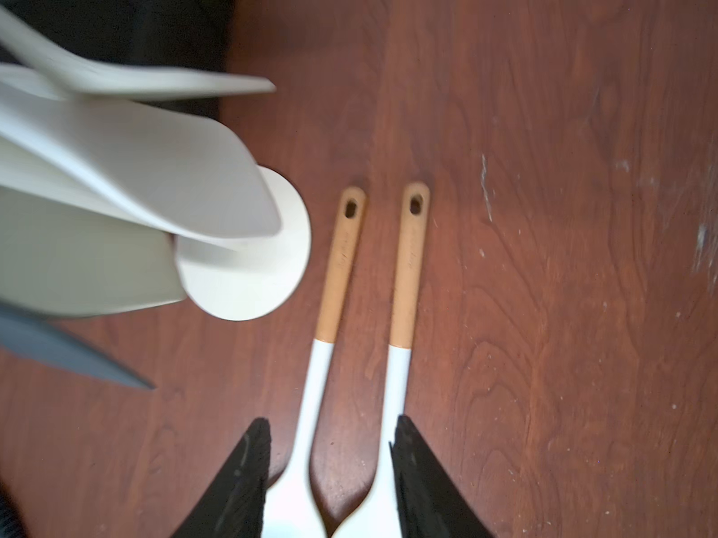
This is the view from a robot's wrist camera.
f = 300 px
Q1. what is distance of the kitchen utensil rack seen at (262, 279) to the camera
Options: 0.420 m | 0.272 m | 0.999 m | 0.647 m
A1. 0.272 m

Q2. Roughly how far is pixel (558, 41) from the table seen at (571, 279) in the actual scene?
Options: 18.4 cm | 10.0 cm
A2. 18.4 cm

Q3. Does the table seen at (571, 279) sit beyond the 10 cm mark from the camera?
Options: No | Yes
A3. Yes

